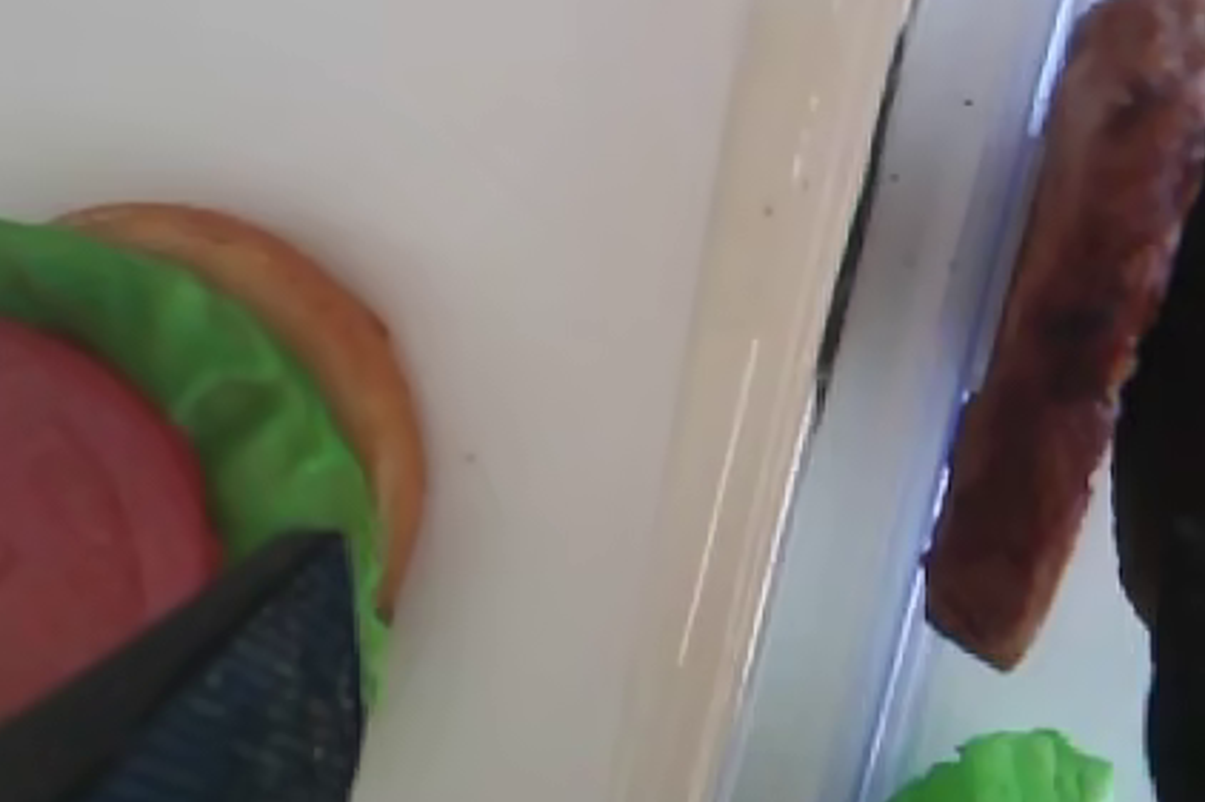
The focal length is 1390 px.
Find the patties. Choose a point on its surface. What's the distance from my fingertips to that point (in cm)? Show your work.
Where the fingertips would meet: at (751, 621), depth ≈ 12.2 cm
Patties: at (1063, 312), depth ≈ 14.3 cm
Ahead = object depth - fingertip depth = 14.3 - 12.2 = 2.1 cm
Right of the fingertips ≈ 3.2 cm
Down from the fingertips ≈ -2.8 cm
Straight-line distance = sqrt(ahead^2 + right^2 + down^2) = sqrt(2.1^2 + 3.2^2 + (-2.8)^2) = 4.7 cm
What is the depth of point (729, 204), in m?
0.23
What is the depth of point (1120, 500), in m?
0.19
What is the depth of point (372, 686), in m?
0.23
